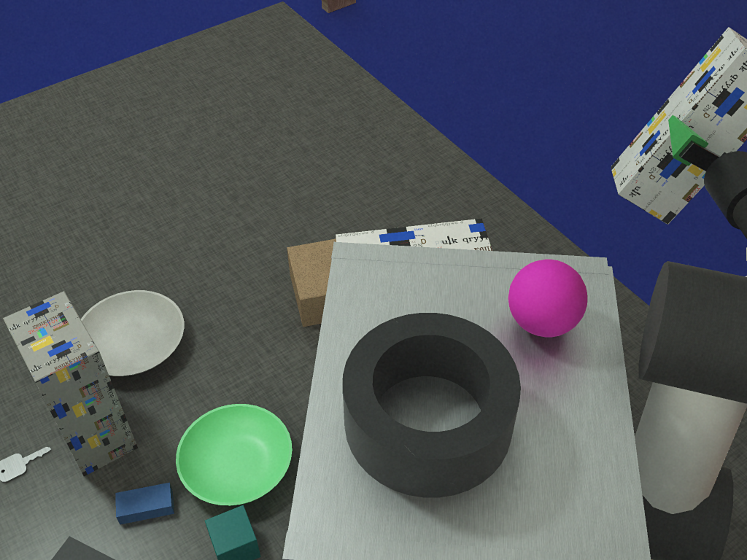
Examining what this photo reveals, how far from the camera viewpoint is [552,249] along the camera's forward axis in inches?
44.64

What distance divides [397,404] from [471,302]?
11.0cm

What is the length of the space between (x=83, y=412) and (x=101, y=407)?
0.018 metres

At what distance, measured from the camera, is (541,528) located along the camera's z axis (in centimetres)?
54.2

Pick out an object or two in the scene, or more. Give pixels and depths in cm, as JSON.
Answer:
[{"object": "box", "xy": [703, 112], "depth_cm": 93.5}, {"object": "ball", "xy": [548, 298], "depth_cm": 60.3}]

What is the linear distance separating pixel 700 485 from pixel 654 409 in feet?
0.240

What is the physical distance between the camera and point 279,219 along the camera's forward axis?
1174mm

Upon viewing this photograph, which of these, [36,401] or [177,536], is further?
[36,401]

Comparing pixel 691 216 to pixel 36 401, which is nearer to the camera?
pixel 36 401

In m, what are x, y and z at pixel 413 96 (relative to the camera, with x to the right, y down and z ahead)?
(0.126, -0.580, 2.740)

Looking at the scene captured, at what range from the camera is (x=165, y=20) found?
3.041 meters

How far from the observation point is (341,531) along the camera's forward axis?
1.777 ft

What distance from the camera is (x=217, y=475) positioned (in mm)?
911

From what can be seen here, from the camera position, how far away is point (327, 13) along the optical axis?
120.72 inches

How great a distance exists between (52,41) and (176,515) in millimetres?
2491

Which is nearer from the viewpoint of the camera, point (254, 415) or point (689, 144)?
point (689, 144)

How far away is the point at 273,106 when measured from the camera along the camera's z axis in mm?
1340

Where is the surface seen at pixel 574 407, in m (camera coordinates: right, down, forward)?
(0.140, 0.089, 0.602)
